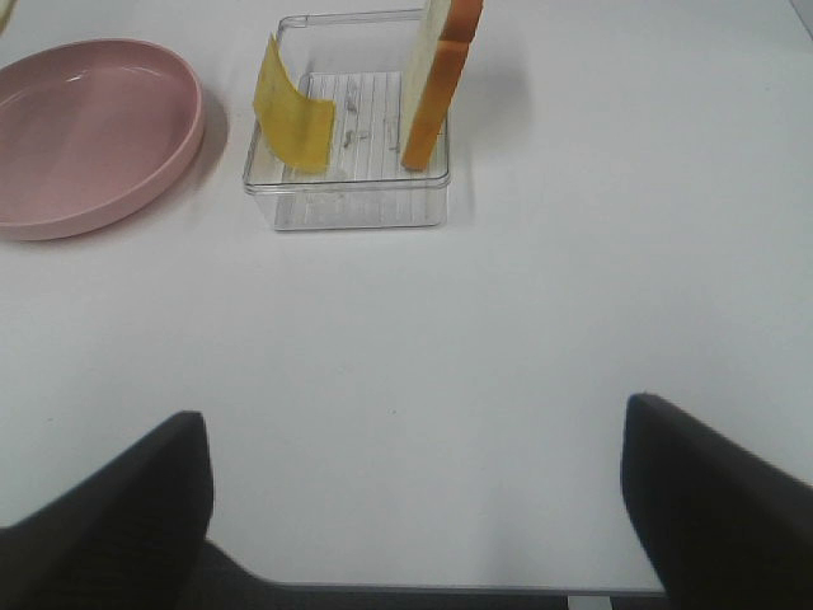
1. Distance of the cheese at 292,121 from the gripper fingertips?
40.1 centimeters.
